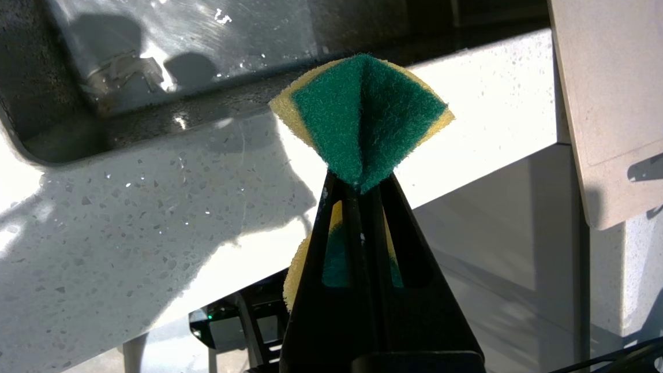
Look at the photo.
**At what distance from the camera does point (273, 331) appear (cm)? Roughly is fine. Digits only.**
81

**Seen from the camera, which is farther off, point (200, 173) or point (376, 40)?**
point (376, 40)

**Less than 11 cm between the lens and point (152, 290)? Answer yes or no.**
no

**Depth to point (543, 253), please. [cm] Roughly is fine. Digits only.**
55

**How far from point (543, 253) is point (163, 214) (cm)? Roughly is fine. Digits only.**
54

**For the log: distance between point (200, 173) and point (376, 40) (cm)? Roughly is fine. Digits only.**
36

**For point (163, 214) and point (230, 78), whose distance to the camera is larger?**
point (230, 78)

